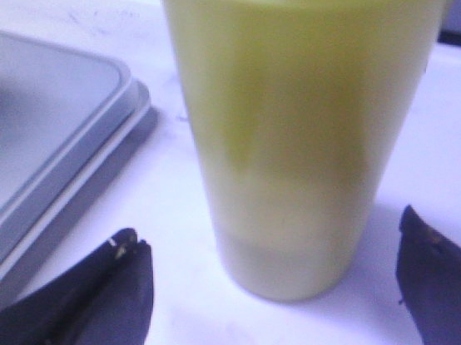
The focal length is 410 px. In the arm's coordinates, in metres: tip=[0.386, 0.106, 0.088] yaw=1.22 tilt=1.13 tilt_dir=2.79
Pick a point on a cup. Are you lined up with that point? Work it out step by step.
Cup: pixel (302, 47)
Going straight down, the gripper lands at: (274, 341)
Offset right in the picture: about 0.005 m
Offset up in the picture: about 0.006 m
Picture right, in the arm's axes = (cos(yaw), sin(yaw)) = (cos(1.22), sin(1.22)) = (0.344, 0.939)
Picture up, in the arm's axes = (-sin(yaw), cos(yaw)) = (-0.939, 0.344)
Move = offset right * picture right + offset up * picture up = 0.005 * (0.344, 0.939) + 0.006 * (-0.939, 0.344) = (-0.004, 0.007) m
New position = tip + move = (0.386, 0.106) + (-0.004, 0.007) = (0.382, 0.113) m
Length of the move = sqrt((-0.004)^2 + 0.007^2) = 0.008 m
Lined up (within 0.02 m)? 0.008 < 0.02, so yes
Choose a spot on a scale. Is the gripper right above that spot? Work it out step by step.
Scale: pixel (71, 102)
Going straight down, the gripper lands at: (274, 341)
Offset right in the picture: about -0.099 m
Offset up in the picture: about 0.099 m
Picture right, in the arm's axes = (cos(yaw), sin(yaw)) = (cos(1.22), sin(1.22)) = (0.344, 0.939)
Picture up, in the arm's axes = (-sin(yaw), cos(yaw)) = (-0.939, 0.344)
Move = offset right * picture right + offset up * picture up = -0.099 * (0.344, 0.939) + 0.099 * (-0.939, 0.344) = (-0.127, -0.059) m
New position = tip + move = (0.386, 0.106) + (-0.127, -0.059) = (0.259, 0.047) m
Length of the move = sqrt((-0.127)^2 + (-0.059)^2) = 0.140 m
Lined up (within 0.02 m)? 0.140 >= 0.02, so no
